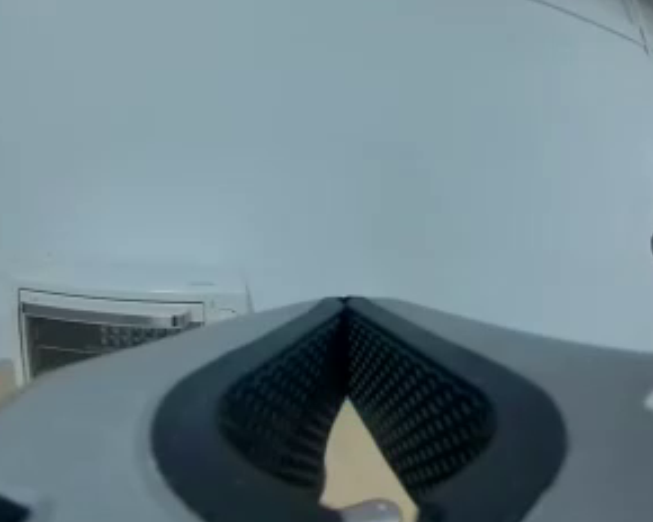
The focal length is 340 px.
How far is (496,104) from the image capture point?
1.004 m

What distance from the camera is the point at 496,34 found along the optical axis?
99.2 centimetres

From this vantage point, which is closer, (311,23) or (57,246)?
(57,246)

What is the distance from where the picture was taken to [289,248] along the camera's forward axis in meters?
0.866

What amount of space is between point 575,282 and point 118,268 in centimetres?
147.1

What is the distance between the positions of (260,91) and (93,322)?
2.142 ft

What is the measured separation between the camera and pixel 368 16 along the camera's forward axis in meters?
0.854

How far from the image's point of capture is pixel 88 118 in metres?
0.695

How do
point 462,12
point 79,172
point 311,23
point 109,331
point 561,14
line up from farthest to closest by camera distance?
point 561,14 → point 462,12 → point 311,23 → point 79,172 → point 109,331

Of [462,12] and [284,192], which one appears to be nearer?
[284,192]

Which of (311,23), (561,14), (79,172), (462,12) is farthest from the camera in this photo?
(561,14)

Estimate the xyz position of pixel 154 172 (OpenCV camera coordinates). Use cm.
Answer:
(-42.1, -19.4, 75.8)

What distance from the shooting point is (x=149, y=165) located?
0.753m

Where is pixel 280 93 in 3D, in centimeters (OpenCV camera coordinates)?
(-12.7, -43.5, 81.4)

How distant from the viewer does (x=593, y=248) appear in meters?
1.184

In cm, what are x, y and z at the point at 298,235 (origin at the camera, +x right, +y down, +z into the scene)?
(-7.1, -6.3, 86.9)

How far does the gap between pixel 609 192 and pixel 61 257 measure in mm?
1919

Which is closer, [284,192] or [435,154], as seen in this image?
[284,192]

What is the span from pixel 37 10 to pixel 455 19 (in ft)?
4.506

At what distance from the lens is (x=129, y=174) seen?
29.26 inches

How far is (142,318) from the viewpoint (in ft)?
1.753

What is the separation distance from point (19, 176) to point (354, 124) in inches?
35.28

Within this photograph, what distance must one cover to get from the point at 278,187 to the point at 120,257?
42.0cm
